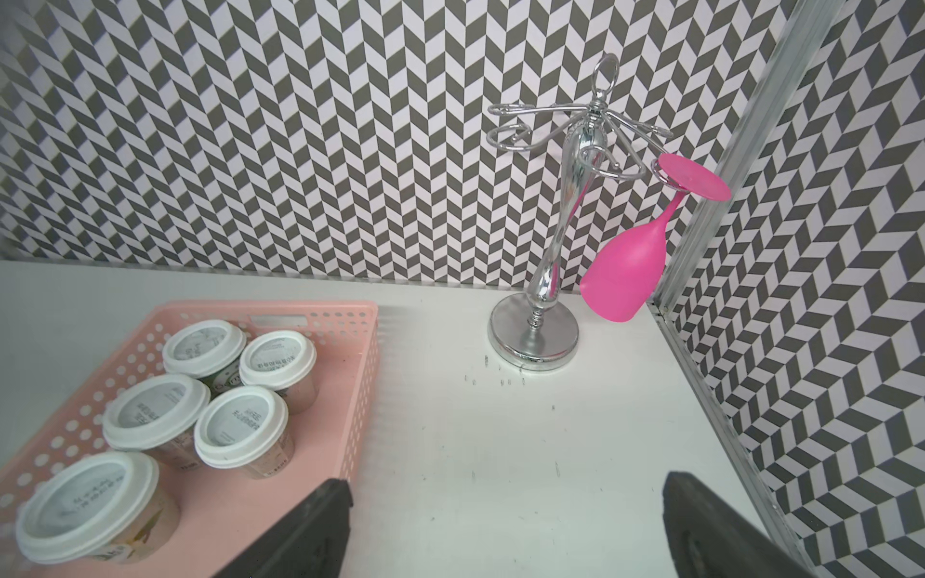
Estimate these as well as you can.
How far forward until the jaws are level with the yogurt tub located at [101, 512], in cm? 8.7 centimetres
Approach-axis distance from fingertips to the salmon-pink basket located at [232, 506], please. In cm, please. 13.6 centimetres
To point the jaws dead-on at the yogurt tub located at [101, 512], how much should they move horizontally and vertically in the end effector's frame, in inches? 11.5 inches left, 5.9 inches down
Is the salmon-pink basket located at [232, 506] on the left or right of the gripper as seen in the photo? Left
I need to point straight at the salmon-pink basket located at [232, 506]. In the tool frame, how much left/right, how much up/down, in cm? 25.3 centimetres left, 22.1 centimetres down
